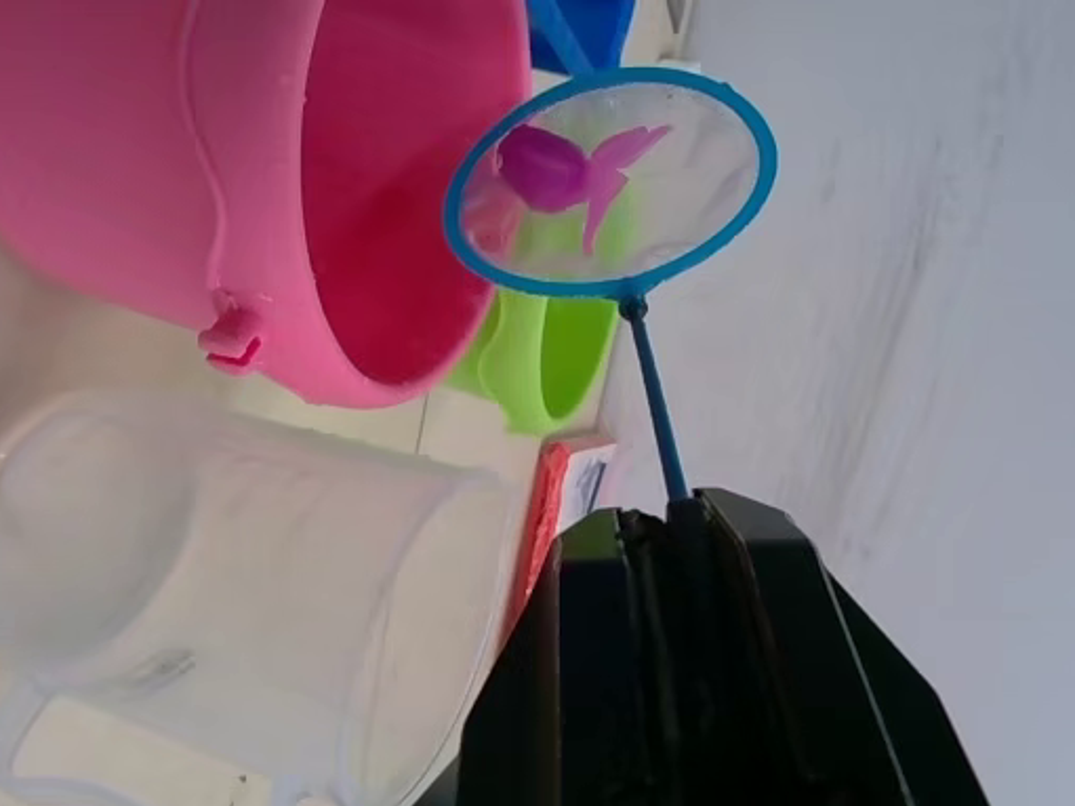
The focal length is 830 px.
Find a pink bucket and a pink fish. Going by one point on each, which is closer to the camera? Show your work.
Pink bucket: at (224, 167), depth ≈ 13.6 cm
Pink fish: at (545, 167), depth ≈ 18.6 cm
Compare the depths: 13.6 < 18.6
Closer: pink bucket
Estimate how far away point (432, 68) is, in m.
0.212
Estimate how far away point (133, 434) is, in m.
0.214
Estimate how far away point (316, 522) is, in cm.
19.0
